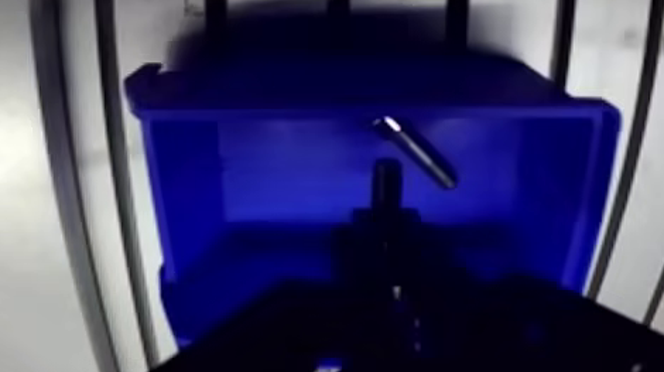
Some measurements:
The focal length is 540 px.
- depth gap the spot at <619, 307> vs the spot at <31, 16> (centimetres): 8
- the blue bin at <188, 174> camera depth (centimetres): 22
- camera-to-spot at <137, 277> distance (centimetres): 27
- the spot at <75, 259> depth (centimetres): 26
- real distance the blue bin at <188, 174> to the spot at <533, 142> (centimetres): 15
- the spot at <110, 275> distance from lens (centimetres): 27
